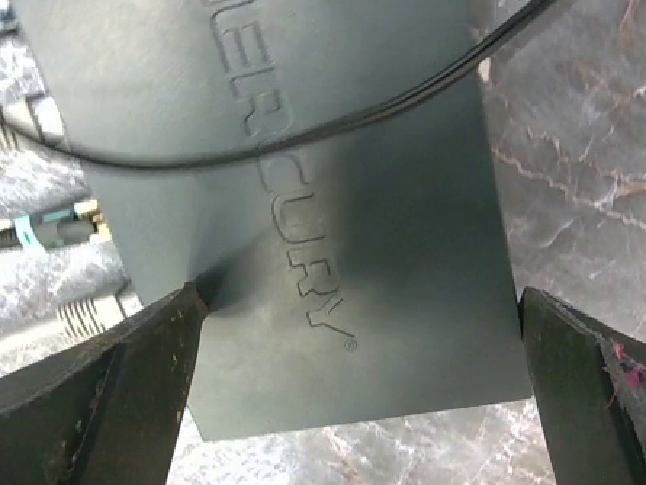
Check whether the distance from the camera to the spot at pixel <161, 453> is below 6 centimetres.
No
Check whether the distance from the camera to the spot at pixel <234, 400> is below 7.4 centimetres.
No
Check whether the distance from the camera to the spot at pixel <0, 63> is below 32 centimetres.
Yes
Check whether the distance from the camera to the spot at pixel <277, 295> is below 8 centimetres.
No
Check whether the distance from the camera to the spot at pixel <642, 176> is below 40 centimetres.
Yes
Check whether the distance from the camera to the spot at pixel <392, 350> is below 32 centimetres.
Yes
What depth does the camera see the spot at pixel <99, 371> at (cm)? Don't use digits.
Ten centimetres
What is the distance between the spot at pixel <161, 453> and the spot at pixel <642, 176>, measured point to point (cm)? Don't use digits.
Fourteen centimetres
